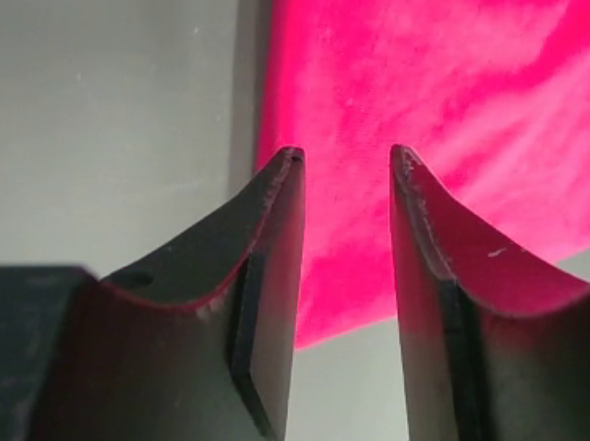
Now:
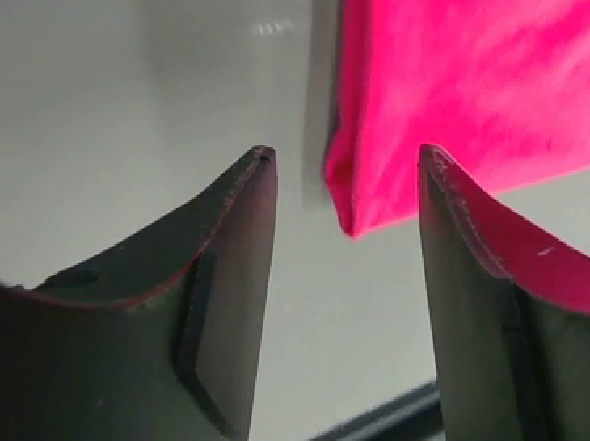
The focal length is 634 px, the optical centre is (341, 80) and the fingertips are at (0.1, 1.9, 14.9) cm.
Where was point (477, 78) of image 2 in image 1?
[374, 221]
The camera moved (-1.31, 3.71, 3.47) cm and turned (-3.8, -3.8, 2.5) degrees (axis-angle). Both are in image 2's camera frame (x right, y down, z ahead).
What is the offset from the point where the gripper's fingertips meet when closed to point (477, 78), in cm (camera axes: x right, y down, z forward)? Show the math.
In image 1: (374, 221)
Lens distortion: small
Corrected for the turn = (374, 221) rotated by (3.8, 3.8, -2.5) degrees = (421, 176)
Disparity in y = 176 - 78 = 98 px
Pixels from centre = 176 - 80 = 96 px
Depth = (focal length * move down - pixels from centre * move ahead) / disparity = (634 * 3.71 - 96 * 3.47) / 98 = (2352.14 - 333.12) / 98 = 2019.02 / 98 = 20.6 cm
Right of the camera = (x - centre x) * depth / focal length = (477 - 341) * 20.6 / 634 = 4.4 cm
Down from the camera = (y - centre y) * depth / focal length = (78 - 80) * 20.6 / 634 = -0.1 cm
From the fingertips = (right, down, depth) - fingertips = (4.4, -0.1, 20.6) - (0.1, 1.9, 14.9) = (4.3, -2.0, 5.7) cm
Between the fingers? no
